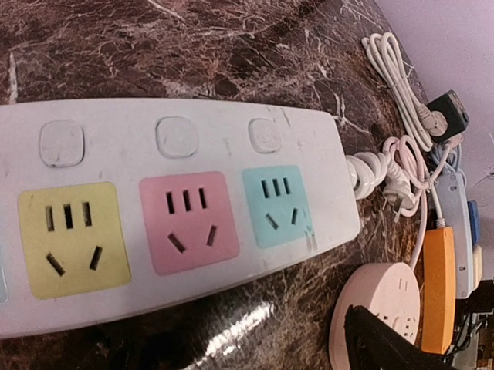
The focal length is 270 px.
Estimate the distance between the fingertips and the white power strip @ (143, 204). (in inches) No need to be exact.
approx. 2 in
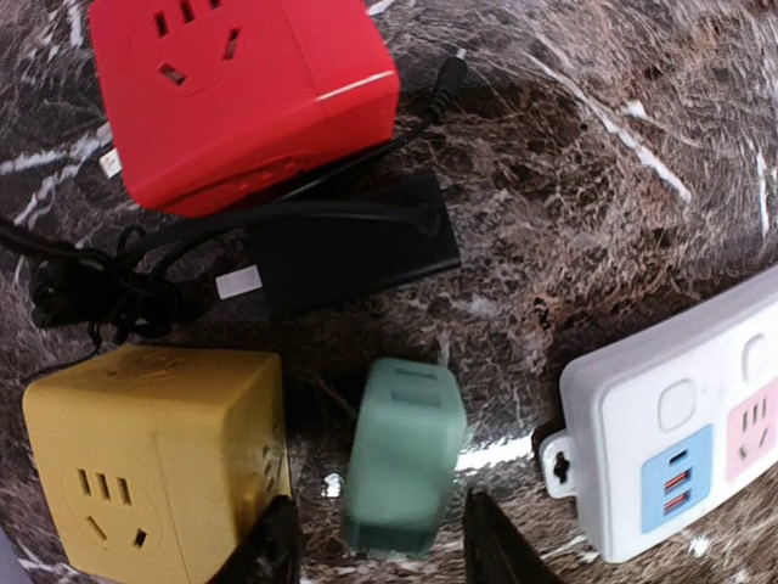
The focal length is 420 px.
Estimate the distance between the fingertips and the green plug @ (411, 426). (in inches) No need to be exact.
approx. 1 in
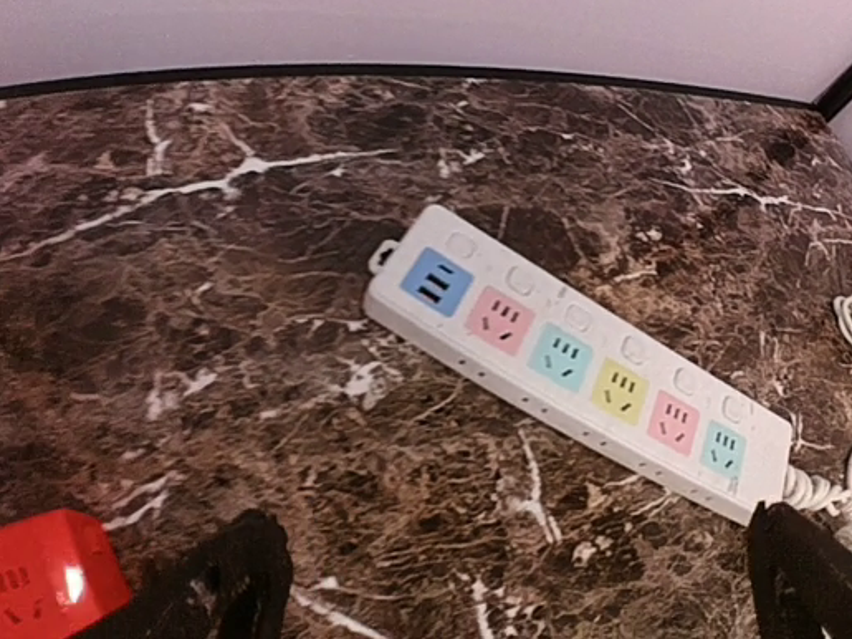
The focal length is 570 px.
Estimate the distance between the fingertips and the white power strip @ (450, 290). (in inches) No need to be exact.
approx. 9 in
